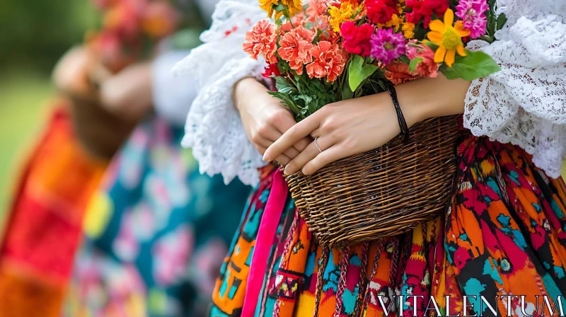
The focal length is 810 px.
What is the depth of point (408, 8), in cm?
94.1
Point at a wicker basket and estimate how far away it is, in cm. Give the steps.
Location: (380, 187)
Endpoints: (306, 221), (455, 153)
Size in pixels = sqrt((455 - 306)^2 + (221 - 153)^2) = 164 px
Actual size ≈ 19.9 cm
Distance from the camera = focal length * actual size / size in pixels = 810 * 19.9 / 164 = 98.3 cm
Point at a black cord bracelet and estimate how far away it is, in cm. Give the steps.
Location: (398, 112)
Endpoints: (389, 83), (407, 140)
Size in pixels = sqrt((407 - 389)^2 + (140 - 83)^2) = 60 px
Actual size ≈ 7.3 cm
Distance from the camera = focal length * actual size / size in pixels = 810 * 7.3 / 60 = 98.5 cm
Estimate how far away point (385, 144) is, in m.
0.989
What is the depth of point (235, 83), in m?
1.162
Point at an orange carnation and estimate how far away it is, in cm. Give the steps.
Location: (296, 48)
Endpoints: (296, 73), (299, 26)
Size in pixels = sqrt((299 - 296)^2 + (73 - 26)^2) = 47 px
Actual size ≈ 5.6 cm
Distance from the camera = focal length * actual size / size in pixels = 810 * 5.6 / 47 = 96.5 cm
